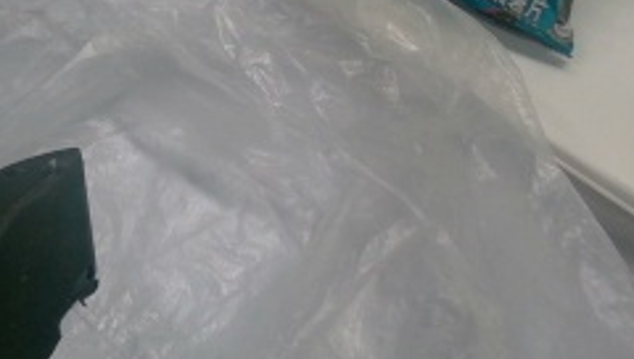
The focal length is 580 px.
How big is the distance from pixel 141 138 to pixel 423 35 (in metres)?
0.126

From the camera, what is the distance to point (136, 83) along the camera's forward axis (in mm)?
248

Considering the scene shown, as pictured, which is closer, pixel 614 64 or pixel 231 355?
pixel 231 355

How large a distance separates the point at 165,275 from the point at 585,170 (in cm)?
15.3

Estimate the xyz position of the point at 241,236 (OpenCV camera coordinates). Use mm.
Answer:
(-28, 21, 218)

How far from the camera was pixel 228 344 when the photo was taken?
19.2 cm

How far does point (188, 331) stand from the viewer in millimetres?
197

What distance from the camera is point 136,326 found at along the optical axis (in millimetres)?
200

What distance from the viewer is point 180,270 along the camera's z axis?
0.211 meters

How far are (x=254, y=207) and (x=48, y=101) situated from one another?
0.324 feet

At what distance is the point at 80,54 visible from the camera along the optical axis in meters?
0.243

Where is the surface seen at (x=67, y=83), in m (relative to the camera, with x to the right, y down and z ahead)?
(-0.106, -0.041, 0.240)

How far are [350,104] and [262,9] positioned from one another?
0.180ft

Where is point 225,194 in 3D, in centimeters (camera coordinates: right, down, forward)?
(-3.6, 0.5, 23.0)

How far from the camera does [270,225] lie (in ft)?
0.721

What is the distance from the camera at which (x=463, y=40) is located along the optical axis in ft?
0.633

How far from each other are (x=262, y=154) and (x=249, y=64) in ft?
0.124

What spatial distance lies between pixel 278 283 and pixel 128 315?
0.053 metres

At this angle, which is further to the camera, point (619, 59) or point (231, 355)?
point (619, 59)

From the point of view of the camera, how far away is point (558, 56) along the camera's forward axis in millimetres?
265
